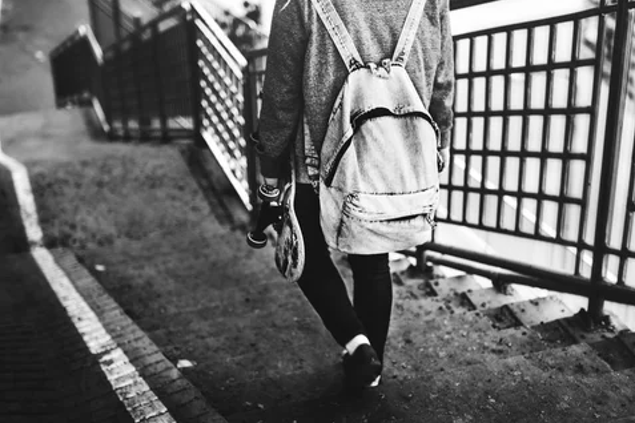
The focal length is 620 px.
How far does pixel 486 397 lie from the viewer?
7.47ft

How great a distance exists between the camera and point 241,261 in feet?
13.4

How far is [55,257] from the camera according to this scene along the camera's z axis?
4.08 m

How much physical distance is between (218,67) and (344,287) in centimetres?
349

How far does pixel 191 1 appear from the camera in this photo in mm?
5524

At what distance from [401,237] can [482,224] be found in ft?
5.15

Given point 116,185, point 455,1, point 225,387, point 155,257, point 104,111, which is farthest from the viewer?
point 104,111

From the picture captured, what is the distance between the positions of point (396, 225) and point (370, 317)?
0.45 m

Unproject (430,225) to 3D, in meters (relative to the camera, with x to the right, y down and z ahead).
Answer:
(0.37, 0.05, 2.05)

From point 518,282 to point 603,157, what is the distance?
86 centimetres

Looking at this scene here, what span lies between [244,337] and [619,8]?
7.07 feet

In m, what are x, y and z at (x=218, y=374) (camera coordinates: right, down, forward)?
(-0.42, 0.69, 2.62)

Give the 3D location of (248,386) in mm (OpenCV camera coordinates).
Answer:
(-279, 706, 2492)

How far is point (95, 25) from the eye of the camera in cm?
1789

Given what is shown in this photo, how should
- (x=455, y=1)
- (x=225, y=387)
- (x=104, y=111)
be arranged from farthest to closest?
(x=104, y=111) → (x=455, y=1) → (x=225, y=387)

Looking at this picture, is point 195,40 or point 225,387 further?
point 195,40

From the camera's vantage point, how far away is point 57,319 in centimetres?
307

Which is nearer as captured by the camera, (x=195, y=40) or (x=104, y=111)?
(x=195, y=40)

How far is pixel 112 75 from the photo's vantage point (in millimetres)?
8733

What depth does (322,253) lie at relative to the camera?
7.48 ft

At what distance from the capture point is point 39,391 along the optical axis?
2.35 meters

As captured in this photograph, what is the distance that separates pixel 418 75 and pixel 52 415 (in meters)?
1.74

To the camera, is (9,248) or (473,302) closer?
(473,302)
